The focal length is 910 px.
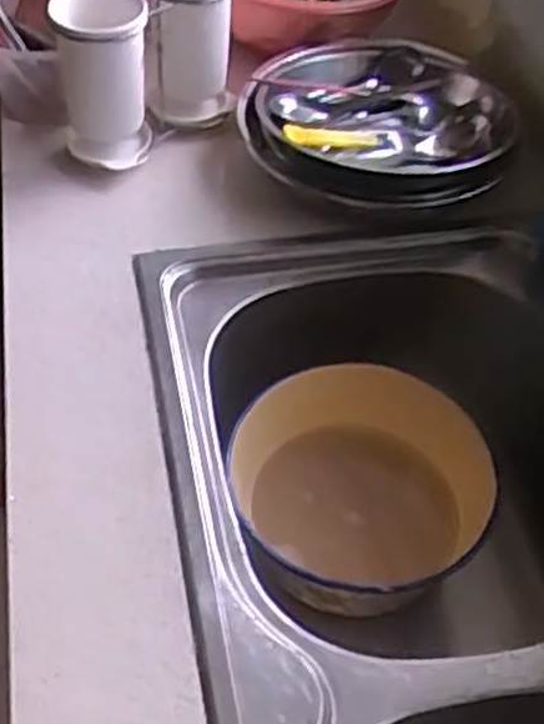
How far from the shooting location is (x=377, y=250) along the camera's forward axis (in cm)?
83.4

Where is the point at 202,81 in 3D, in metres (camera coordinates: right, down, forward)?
(-0.073, -0.293, 0.958)

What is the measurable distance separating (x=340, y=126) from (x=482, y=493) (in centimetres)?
37.2

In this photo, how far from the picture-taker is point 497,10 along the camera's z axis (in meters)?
0.937

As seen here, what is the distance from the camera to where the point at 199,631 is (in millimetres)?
586

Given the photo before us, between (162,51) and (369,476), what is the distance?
45.8 cm

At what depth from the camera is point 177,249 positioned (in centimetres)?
82.8

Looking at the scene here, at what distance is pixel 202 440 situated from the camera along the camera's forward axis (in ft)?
2.286

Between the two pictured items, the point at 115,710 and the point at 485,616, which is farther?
the point at 485,616

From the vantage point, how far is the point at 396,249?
2.744 feet

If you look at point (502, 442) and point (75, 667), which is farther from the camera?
point (502, 442)

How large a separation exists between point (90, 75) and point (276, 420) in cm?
39.1

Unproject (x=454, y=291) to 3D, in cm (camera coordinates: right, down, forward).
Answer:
(15.9, -6.1, 80.9)

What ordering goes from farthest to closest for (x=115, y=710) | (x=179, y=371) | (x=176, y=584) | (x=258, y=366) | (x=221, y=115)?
(x=221, y=115) → (x=258, y=366) → (x=179, y=371) → (x=176, y=584) → (x=115, y=710)

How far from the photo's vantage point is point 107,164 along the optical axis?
0.892m

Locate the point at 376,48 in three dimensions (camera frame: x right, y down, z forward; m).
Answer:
(0.109, -0.330, 0.973)

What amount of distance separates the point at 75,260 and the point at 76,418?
0.610ft

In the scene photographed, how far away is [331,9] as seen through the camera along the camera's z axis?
0.948 m

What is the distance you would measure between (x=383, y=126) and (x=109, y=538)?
1.614 ft

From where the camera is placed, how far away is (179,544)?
0.624 meters

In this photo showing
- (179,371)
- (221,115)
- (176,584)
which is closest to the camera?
(176,584)

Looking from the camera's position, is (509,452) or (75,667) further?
(509,452)

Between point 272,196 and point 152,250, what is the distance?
12.3 centimetres
